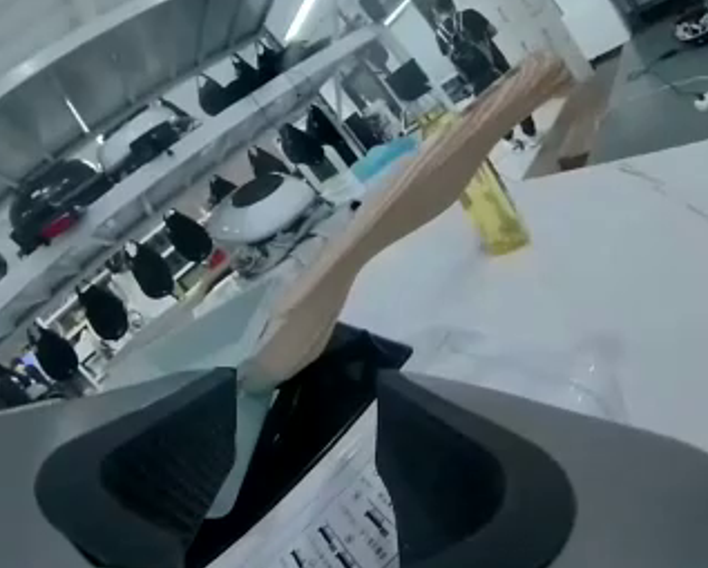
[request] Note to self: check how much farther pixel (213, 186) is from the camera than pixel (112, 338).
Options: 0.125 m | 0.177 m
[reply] 0.177 m
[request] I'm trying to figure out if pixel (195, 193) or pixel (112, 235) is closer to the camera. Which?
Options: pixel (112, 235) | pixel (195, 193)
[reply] pixel (112, 235)
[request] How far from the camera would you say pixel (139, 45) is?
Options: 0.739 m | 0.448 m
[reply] 0.739 m
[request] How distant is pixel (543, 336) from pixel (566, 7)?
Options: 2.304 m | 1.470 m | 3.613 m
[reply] 3.613 m
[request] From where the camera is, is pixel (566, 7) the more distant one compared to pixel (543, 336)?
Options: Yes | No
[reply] Yes
